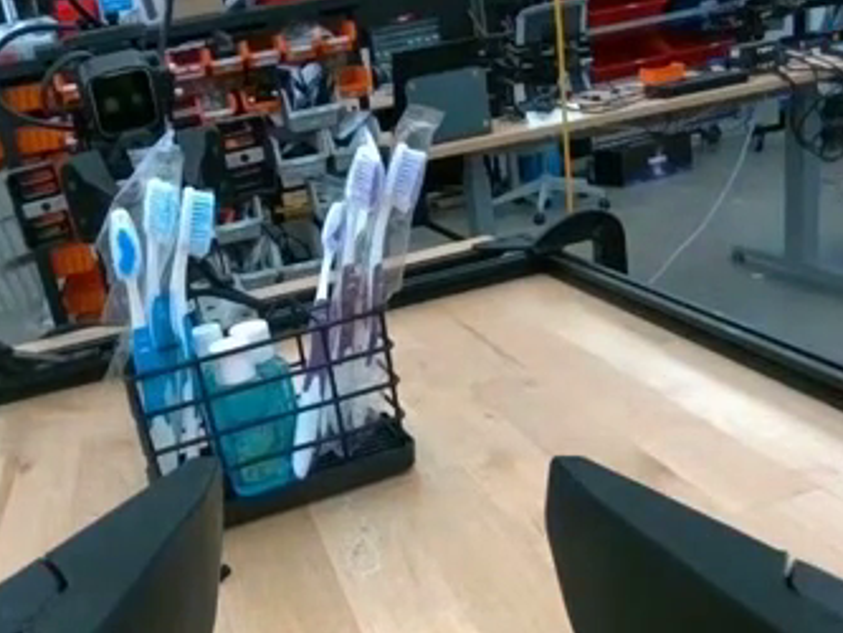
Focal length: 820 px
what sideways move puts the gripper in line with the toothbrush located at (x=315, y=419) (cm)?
0.6 cm left
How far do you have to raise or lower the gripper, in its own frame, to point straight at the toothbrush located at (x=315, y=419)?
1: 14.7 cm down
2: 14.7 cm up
1
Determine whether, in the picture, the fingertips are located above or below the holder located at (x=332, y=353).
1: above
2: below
2
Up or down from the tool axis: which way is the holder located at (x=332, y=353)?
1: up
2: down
2
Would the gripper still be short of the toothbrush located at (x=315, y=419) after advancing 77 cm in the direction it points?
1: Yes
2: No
2
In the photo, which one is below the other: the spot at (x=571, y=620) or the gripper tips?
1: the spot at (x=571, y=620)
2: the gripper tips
1
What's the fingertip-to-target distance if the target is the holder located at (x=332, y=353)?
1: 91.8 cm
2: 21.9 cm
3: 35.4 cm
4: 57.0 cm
3
